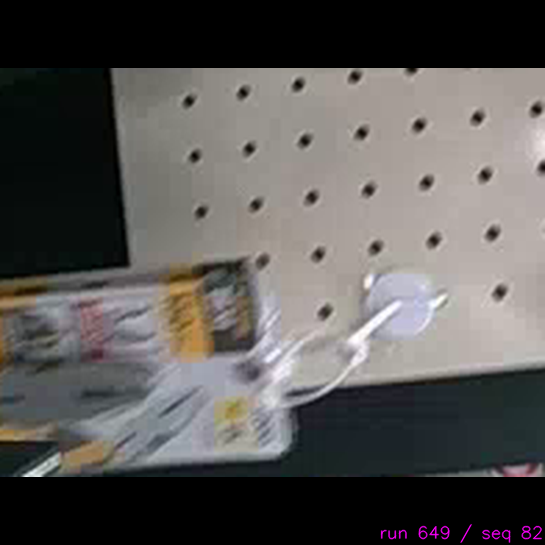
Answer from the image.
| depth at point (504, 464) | 31.4 cm. |
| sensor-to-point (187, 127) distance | 31.6 cm. |
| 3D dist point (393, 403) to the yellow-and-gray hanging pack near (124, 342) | 15.6 cm. |
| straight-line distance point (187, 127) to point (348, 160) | 8.6 cm. |
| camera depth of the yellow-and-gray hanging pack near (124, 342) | 23.1 cm. |
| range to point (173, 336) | 22.8 cm. |
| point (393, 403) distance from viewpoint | 32.3 cm. |
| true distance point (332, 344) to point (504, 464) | 11.3 cm. |
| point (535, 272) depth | 28.3 cm. |
